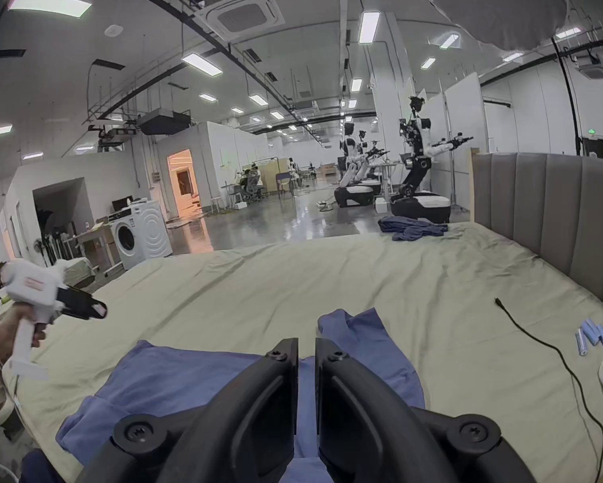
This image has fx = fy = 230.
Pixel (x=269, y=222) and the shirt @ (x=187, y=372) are 12.9 feet apart.
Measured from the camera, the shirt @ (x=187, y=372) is 1.2 feet away.
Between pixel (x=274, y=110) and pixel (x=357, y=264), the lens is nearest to pixel (x=357, y=264).
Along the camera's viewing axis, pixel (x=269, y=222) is 13.8 feet out.
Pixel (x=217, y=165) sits 23.2 feet from the camera.
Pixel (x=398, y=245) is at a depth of 2.8 feet.
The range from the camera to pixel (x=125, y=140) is 19.7 feet.
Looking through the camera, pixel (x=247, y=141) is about 25.2 feet away.
